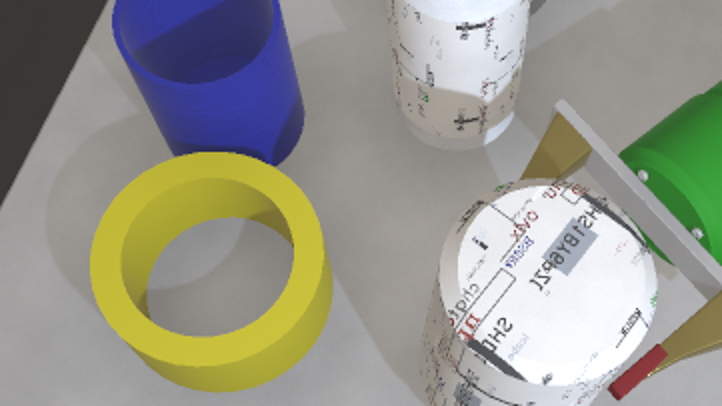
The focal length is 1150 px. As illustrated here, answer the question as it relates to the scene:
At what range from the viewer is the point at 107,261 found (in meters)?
0.53

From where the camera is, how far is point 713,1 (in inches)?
24.46

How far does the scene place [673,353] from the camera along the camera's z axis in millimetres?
461

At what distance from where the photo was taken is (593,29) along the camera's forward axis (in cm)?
61.9

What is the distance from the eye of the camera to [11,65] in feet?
3.63

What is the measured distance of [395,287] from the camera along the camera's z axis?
569 mm

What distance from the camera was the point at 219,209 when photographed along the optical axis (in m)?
0.58

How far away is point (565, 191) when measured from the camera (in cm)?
42.3

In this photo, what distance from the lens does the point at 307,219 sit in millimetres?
533
